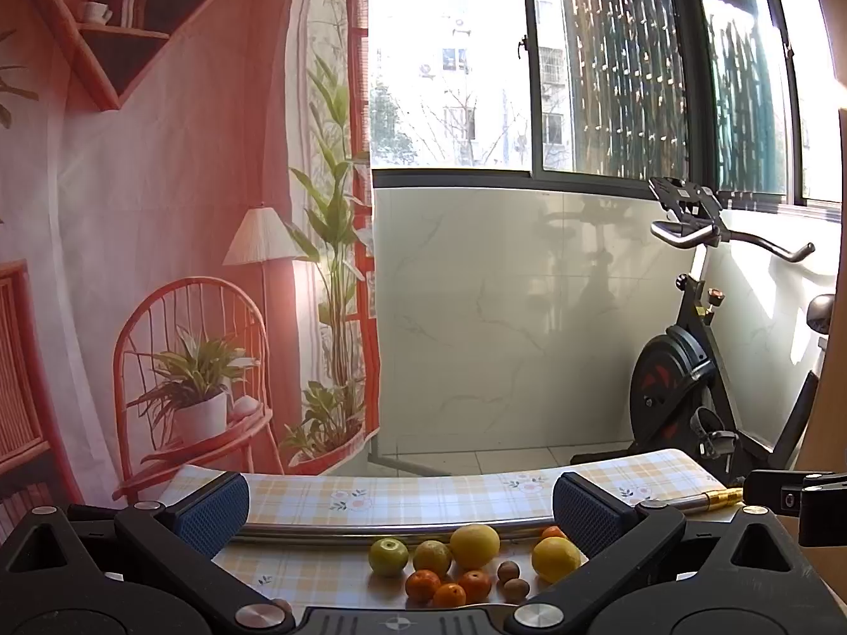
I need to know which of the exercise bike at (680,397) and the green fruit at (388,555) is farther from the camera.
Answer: the exercise bike
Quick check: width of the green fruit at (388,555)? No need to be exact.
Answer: 0.05m
